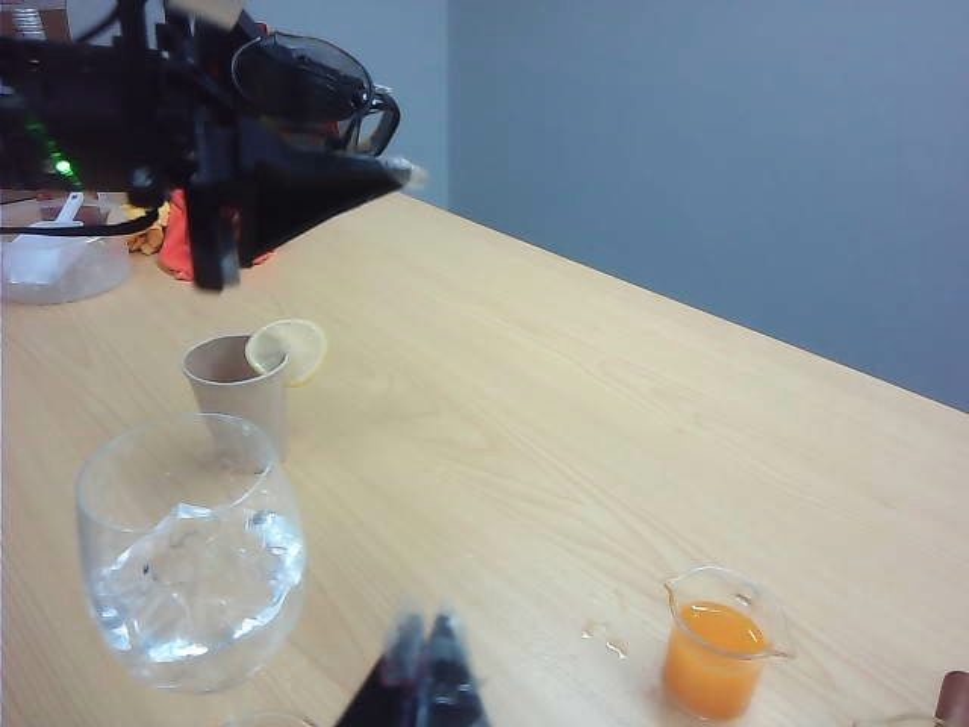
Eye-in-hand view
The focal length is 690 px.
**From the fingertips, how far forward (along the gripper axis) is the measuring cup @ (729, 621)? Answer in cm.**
19.0 cm

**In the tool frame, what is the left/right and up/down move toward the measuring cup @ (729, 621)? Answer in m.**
0.135 m right; 0.239 m down

